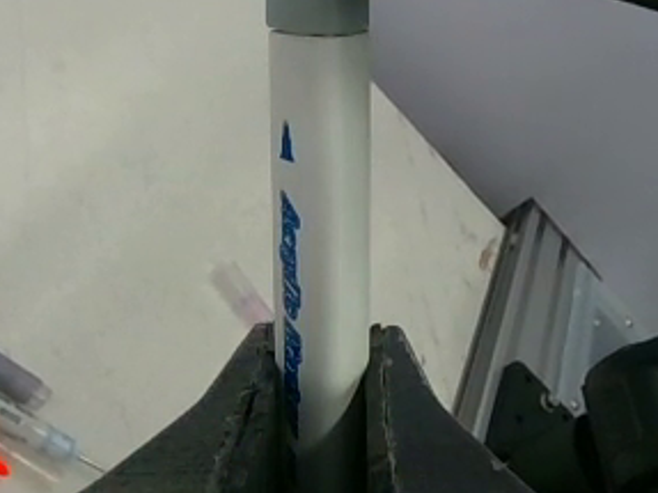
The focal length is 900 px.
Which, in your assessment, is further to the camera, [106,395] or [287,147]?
[106,395]

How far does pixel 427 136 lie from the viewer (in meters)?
0.762

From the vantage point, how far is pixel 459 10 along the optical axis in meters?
0.694

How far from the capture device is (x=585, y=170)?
73.3 centimetres

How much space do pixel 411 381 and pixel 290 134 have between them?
3.5 centimetres

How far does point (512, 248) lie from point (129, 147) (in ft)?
1.154

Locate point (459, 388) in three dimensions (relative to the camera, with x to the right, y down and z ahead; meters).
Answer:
(0.084, 0.091, 0.575)

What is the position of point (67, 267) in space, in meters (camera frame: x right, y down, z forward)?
(-0.116, 0.009, 0.408)

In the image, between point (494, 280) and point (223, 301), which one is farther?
point (494, 280)

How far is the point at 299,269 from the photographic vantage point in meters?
0.112

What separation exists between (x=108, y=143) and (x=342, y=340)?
37.2 cm

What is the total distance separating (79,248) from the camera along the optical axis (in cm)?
41.7

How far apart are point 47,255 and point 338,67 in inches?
12.83

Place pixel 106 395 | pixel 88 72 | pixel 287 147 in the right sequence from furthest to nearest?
pixel 88 72, pixel 106 395, pixel 287 147

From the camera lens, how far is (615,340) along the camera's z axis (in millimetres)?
740

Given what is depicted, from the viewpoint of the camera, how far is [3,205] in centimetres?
40.1

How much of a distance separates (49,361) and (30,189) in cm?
8.4

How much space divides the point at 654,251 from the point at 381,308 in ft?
1.046

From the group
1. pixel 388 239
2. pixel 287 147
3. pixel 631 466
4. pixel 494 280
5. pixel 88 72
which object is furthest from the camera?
pixel 494 280

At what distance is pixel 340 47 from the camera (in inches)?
4.02

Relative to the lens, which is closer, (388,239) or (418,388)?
(418,388)

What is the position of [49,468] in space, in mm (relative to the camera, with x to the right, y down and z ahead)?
(-106, 85, 355)

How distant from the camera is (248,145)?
21.32 inches
